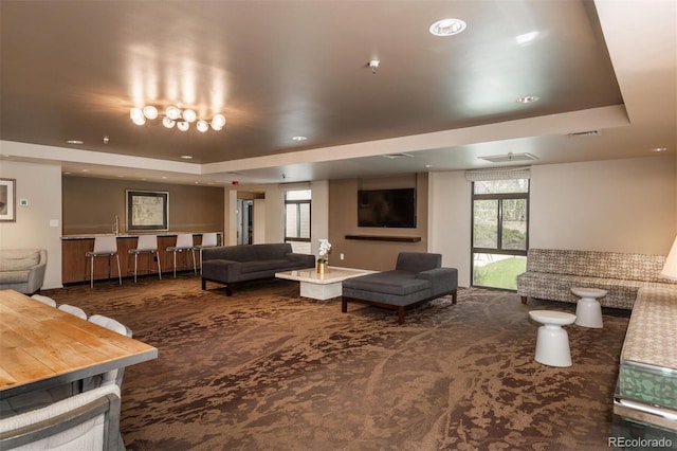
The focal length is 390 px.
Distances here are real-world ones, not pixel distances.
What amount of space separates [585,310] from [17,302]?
5.62 meters

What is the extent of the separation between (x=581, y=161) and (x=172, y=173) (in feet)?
24.3

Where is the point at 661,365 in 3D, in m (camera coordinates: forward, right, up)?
(2.13, 1.76, -0.76)

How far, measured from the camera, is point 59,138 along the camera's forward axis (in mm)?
5512

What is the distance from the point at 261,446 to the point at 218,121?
10.1ft

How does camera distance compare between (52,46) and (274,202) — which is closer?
(52,46)

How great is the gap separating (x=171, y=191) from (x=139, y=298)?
199 inches

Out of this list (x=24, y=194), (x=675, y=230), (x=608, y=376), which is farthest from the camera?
(x=24, y=194)

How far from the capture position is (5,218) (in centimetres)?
638

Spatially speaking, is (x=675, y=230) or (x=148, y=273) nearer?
(x=675, y=230)

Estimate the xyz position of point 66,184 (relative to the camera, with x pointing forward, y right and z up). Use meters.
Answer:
(8.89, -6.19, 0.92)

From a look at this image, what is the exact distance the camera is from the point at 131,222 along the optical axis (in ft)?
32.5

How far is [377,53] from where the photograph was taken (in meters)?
2.67

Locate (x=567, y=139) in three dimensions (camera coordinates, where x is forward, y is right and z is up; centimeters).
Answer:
(448, 262, 99)

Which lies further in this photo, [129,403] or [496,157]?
[496,157]

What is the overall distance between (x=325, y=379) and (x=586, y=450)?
5.95 ft

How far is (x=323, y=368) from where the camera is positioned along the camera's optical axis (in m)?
3.43

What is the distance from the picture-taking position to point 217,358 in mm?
3672

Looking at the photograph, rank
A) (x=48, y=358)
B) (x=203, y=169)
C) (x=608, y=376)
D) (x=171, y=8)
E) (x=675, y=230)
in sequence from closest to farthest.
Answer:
1. (x=48, y=358)
2. (x=171, y=8)
3. (x=608, y=376)
4. (x=675, y=230)
5. (x=203, y=169)

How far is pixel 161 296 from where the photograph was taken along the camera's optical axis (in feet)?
21.1

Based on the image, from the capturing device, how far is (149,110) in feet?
12.2

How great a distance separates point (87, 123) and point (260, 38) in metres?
3.32

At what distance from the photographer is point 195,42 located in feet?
8.34
